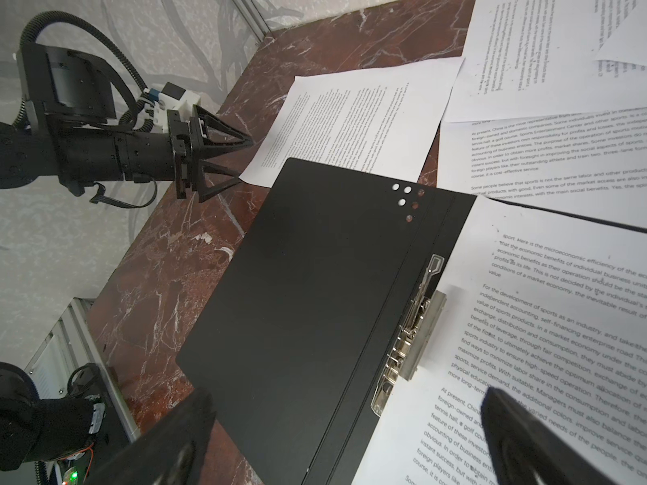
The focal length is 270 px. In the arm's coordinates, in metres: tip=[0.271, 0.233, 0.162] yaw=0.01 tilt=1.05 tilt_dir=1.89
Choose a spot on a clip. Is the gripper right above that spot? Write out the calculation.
Clip: pixel (420, 332)
Going straight down, the gripper lands at: (431, 403)
Error right in the picture ≈ 0.003 m
Error up in the picture ≈ 0.046 m
Picture right, in the arm's axes = (cos(yaw), sin(yaw)) = (cos(0.01), sin(0.01)) = (1.000, 0.010)
Picture up, in the arm's axes = (-sin(yaw), cos(yaw)) = (-0.010, 1.000)
Move = error right · picture right + error up · picture up = 0.003 · (1.000, 0.010) + 0.046 · (-0.010, 1.000) = (0.003, 0.046) m
Target = tip + move = (0.271, 0.233) + (0.003, 0.046) = (0.274, 0.279) m
Length of the move = √(0.003² + 0.046²) = 0.046 m
Lined up (within 0.02 m)? 0.046 ≥ 0.02, so no
